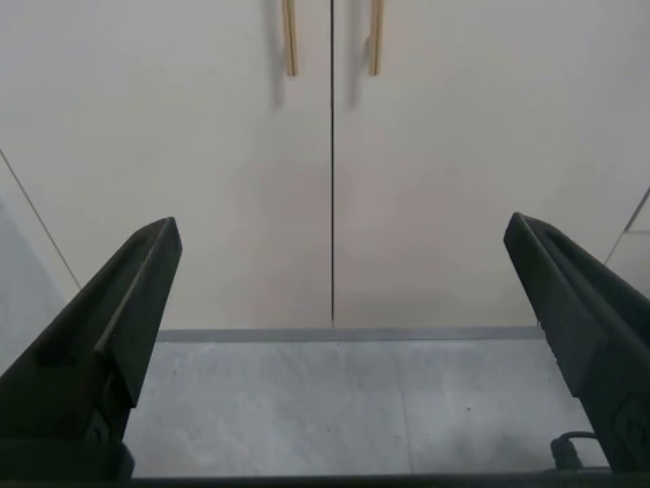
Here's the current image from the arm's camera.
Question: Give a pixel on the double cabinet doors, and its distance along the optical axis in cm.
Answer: (x=332, y=161), 49.8 cm

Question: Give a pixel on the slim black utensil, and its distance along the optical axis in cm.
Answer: can't see any slim black utensil

